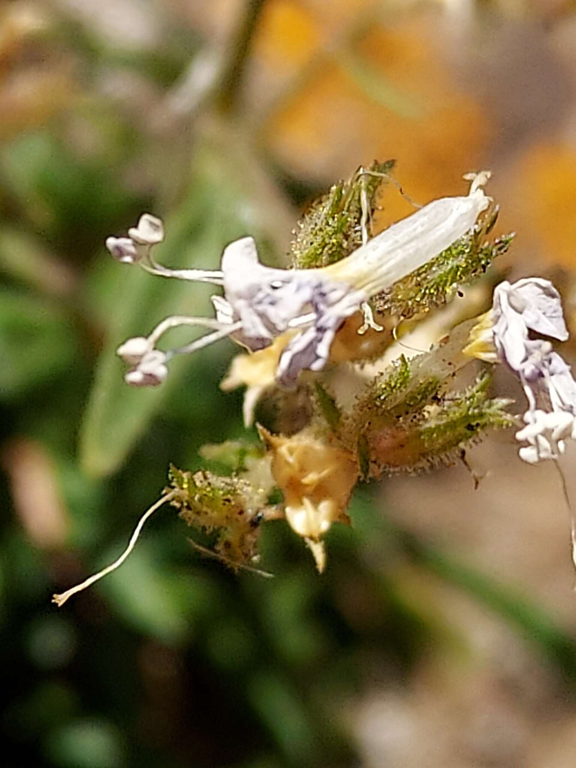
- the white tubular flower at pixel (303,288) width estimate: 0.2 inches
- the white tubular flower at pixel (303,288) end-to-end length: 0.5 inches
